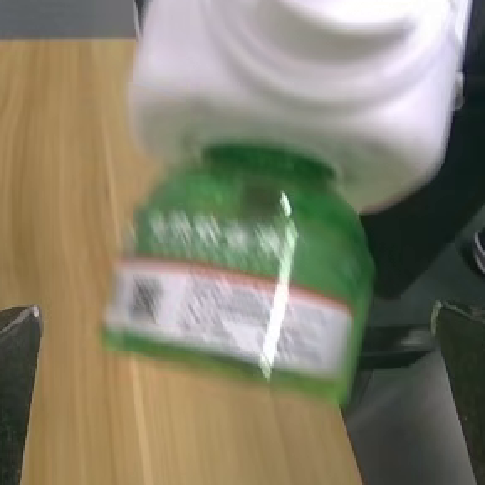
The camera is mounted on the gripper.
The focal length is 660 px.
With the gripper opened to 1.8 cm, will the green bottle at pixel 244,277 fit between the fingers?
no
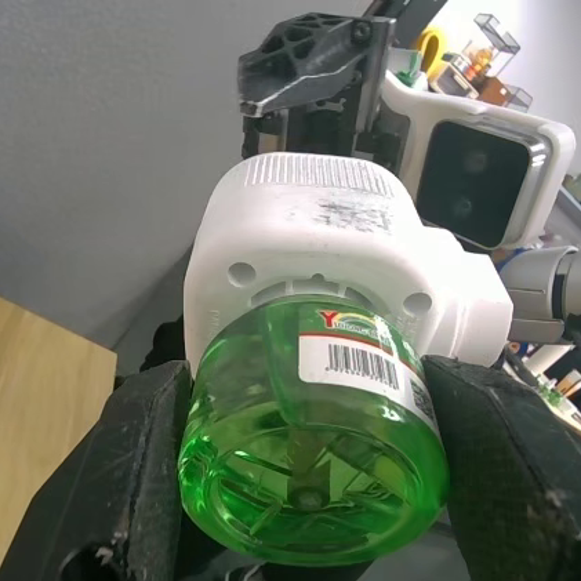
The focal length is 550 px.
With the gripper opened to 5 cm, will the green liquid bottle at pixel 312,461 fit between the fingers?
yes
